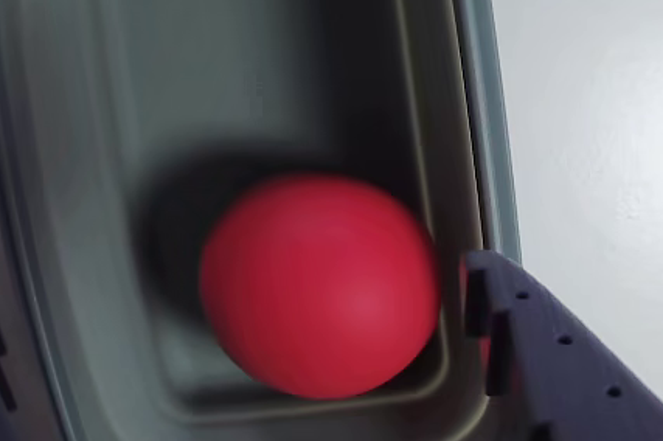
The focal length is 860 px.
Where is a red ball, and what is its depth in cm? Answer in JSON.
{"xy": [319, 275], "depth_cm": 19.5}
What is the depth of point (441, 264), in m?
0.233
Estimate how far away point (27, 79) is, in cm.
19.5
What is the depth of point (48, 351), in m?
0.187
